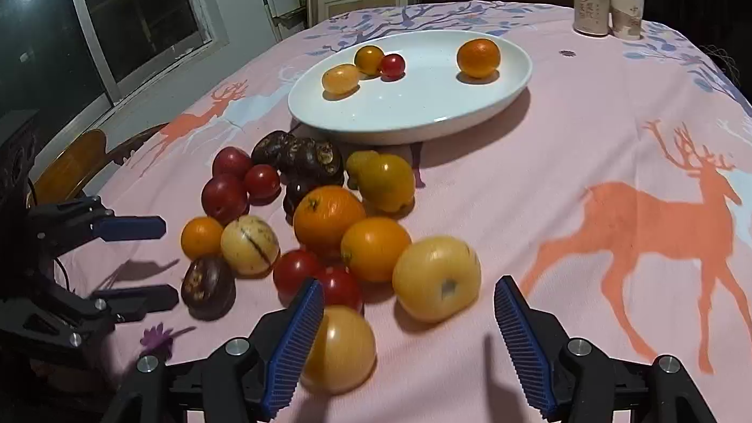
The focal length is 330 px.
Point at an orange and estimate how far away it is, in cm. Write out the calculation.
Pixel: (374, 243)
Edges: (356, 276), (389, 218)
Apparent span = √((389 − 356)² + (276 − 218)²) = 67 px
Physical span ≈ 3.6 cm
Distance = focal length × physical span ÷ apparent span = 330 × 3.6 ÷ 67 = 17.7 cm
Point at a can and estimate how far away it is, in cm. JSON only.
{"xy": [591, 0], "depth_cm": 41.8}
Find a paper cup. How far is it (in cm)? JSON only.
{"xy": [627, 5], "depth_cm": 39.8}
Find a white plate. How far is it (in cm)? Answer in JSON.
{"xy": [433, 102], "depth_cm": 31.8}
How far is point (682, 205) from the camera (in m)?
0.182
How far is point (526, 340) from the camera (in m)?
0.082
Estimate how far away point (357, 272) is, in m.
0.164
